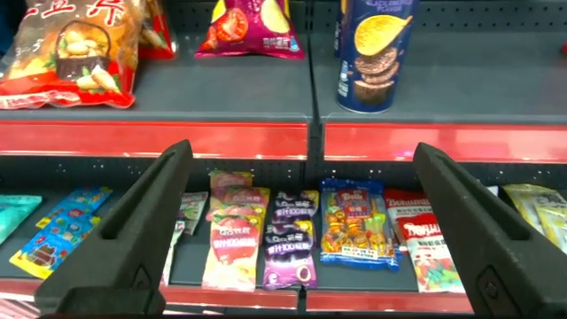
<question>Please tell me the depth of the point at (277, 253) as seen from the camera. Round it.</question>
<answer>Roughly 63 cm.</answer>
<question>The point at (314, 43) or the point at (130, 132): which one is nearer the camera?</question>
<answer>The point at (130, 132).</answer>
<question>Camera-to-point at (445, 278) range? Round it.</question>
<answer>Roughly 59 cm.</answer>
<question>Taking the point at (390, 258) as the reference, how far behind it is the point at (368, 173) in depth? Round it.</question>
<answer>Roughly 15 cm.</answer>
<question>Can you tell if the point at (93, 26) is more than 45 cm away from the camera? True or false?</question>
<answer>False.</answer>
